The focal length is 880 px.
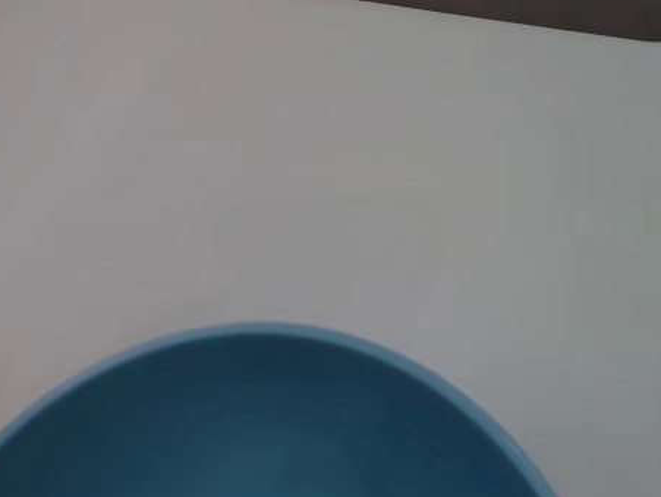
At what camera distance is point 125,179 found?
435 mm

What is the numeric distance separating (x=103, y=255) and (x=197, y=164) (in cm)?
6.4

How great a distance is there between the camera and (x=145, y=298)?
0.387 metres

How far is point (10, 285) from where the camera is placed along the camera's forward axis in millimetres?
402

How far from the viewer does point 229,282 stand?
386mm

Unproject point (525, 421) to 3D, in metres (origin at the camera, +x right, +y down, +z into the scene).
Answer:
(0.071, 0.063, 0.326)

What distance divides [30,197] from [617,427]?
288mm

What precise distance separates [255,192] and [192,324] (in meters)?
0.075

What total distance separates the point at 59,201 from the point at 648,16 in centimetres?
32.8

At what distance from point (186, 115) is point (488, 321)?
19.9 cm

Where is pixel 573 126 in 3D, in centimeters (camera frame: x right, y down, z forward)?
(11.6, -5.8, 41.7)

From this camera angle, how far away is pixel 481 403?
13.12 inches

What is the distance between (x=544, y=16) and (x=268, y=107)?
177 mm

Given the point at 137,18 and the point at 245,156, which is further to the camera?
the point at 137,18

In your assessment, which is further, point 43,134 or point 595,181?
point 43,134

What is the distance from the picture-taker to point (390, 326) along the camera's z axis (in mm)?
360

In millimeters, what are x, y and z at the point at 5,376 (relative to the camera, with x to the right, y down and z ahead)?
(-132, 51, 372)

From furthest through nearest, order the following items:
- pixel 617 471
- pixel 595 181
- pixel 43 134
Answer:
pixel 43 134, pixel 595 181, pixel 617 471

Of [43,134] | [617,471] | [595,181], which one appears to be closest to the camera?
[617,471]

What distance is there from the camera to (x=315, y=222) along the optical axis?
1.315ft

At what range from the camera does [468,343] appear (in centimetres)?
35.0

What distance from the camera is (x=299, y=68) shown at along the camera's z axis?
471mm
